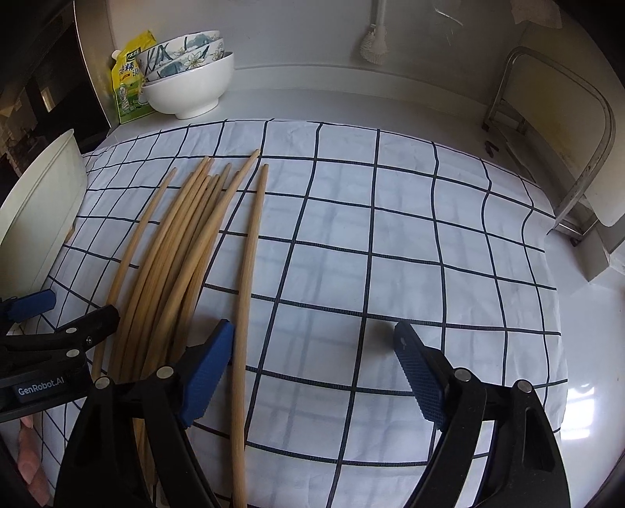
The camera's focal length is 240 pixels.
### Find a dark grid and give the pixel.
(390, 242)

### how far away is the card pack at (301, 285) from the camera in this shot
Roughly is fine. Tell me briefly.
No card pack in view, so I can't say.

